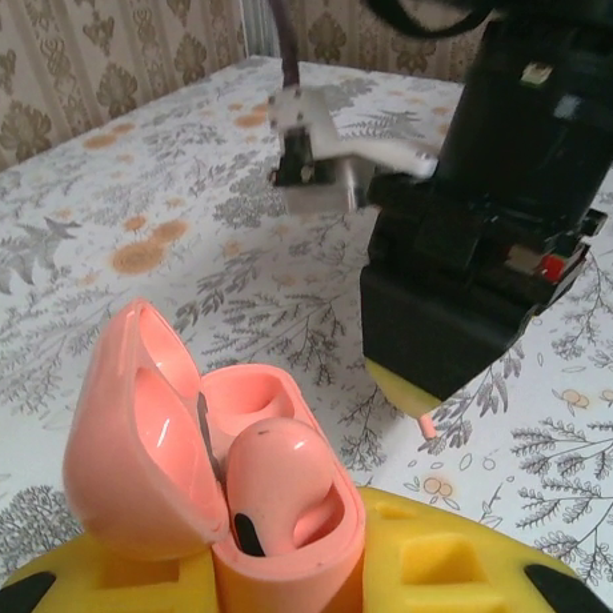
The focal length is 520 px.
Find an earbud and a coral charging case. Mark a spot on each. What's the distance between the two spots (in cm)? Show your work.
Earbud: at (280, 467), depth ≈ 6.7 cm
Coral charging case: at (144, 492), depth ≈ 5.5 cm
Offset across the image ≈ 1.4 cm
Depth offset = 6.7 − 5.5 = 1.2 cm
Total distance = √(offset across the image² + depth offset²) = √(1.4² + 1.2²) = 1.8 cm
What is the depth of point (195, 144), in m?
0.587
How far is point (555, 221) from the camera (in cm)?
17.2
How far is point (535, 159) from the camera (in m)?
0.166
